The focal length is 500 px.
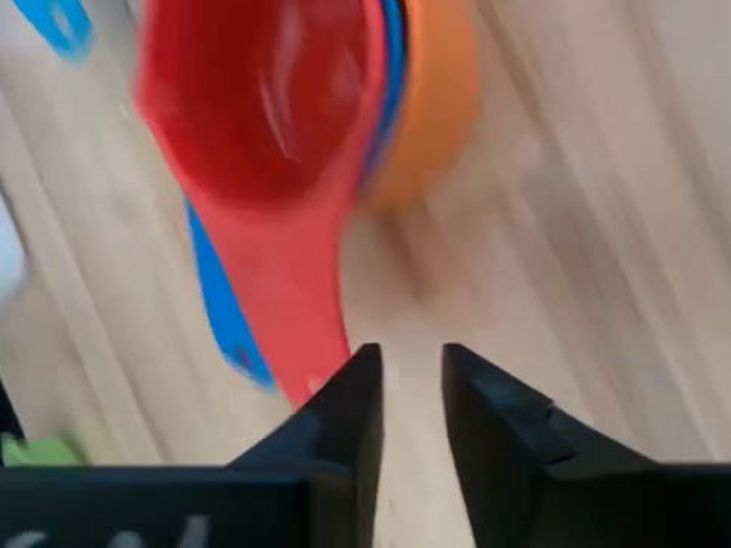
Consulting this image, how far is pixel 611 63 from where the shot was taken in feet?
0.43

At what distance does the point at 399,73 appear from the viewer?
10.5cm

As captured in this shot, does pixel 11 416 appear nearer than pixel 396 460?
No

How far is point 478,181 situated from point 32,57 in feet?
0.93

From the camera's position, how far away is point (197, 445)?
0.918 ft

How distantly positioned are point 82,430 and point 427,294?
30.6 centimetres

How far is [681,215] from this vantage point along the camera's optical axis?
0.427ft

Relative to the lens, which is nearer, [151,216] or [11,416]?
[151,216]

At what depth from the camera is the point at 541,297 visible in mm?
155

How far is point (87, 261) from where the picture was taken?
0.30m

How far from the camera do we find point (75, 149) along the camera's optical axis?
0.29 meters

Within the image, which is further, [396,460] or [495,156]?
[396,460]

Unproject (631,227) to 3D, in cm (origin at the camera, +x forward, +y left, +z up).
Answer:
(13.7, -7.4, 1.3)

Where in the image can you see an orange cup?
(436, 105)

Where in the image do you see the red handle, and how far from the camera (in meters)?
[302,329], 0.131 meters

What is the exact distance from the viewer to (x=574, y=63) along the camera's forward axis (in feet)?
0.45

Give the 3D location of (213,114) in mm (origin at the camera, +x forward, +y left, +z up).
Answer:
(138, 42, 44)

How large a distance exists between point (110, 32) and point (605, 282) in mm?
252

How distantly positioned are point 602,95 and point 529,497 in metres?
0.11
